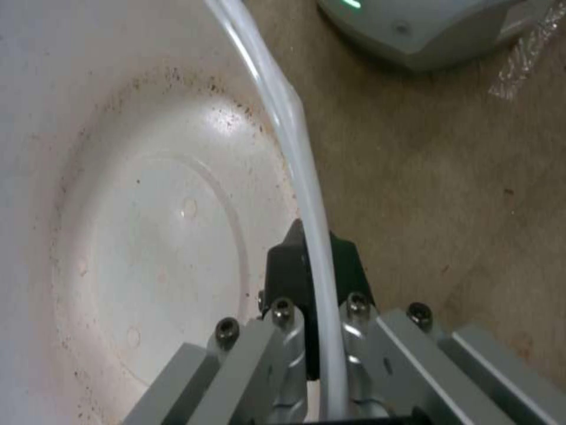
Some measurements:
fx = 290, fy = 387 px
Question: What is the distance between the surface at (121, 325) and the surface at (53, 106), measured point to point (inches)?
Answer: 4.2 inches

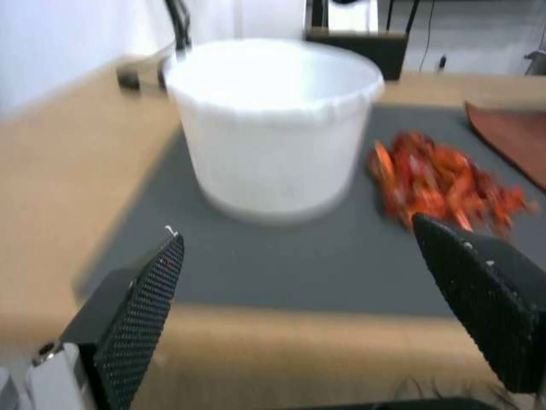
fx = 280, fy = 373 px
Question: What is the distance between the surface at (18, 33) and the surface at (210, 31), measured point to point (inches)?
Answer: 19.8 inches

